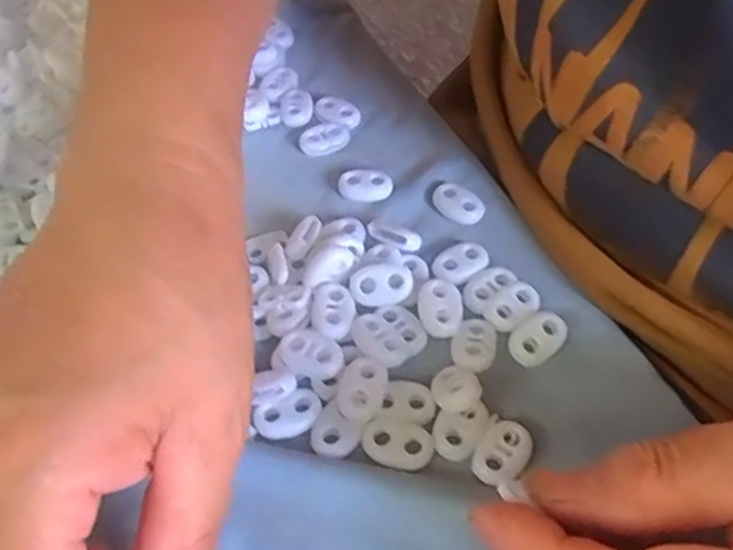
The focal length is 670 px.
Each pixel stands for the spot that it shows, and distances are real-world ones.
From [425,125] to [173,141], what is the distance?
0.501 ft

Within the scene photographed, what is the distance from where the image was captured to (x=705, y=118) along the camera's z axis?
0.185 metres

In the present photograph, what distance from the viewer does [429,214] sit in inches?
10.71

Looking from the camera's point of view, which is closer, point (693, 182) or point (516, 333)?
point (693, 182)

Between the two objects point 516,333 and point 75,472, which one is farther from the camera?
point 516,333

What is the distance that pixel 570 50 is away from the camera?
8.14 inches

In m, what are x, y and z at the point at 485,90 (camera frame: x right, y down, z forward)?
(0.053, -0.082, 0.299)

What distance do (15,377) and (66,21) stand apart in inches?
10.15

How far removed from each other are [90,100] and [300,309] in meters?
0.094

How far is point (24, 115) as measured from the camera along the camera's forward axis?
10.92 inches

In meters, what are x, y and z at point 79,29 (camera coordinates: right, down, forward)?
(-0.142, -0.121, 0.332)

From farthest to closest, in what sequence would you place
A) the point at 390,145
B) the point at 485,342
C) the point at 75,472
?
1. the point at 390,145
2. the point at 485,342
3. the point at 75,472

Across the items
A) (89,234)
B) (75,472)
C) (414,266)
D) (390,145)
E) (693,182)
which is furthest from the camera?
(390,145)

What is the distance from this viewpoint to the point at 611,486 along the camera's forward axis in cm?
15.4

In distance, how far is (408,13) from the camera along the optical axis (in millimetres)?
1281

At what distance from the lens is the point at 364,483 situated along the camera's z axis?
0.675ft

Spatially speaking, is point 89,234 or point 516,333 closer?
point 89,234

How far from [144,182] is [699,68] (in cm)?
15.0

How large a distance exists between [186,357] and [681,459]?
0.377 ft

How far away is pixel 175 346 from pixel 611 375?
15.0cm

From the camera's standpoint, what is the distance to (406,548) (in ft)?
0.645

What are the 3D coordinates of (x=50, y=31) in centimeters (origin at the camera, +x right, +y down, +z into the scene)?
(-15.4, -11.9, 32.7)

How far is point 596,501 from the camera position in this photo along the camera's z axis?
0.153 metres
